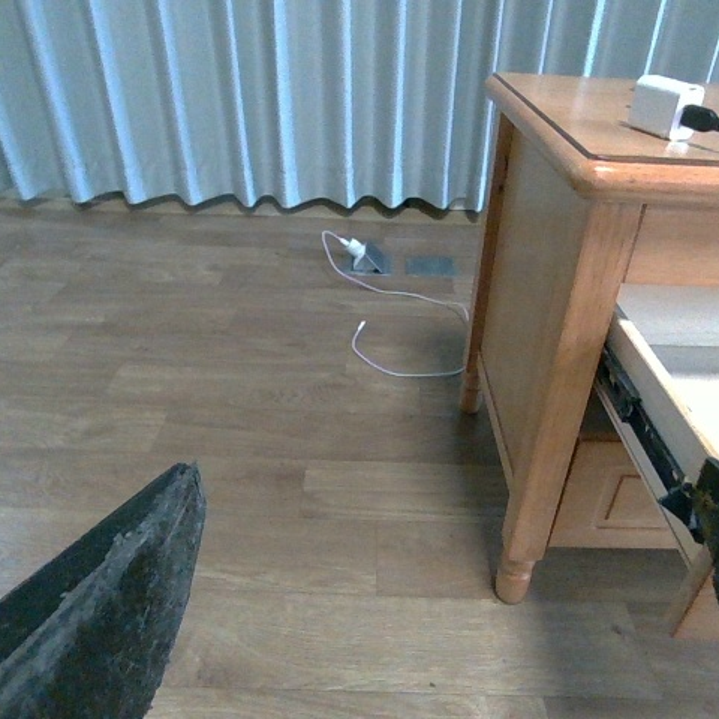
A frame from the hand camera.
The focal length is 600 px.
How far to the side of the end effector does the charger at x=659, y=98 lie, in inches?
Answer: 7.7 inches right
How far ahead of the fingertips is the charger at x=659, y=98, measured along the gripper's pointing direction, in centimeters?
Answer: 39.5 centimeters
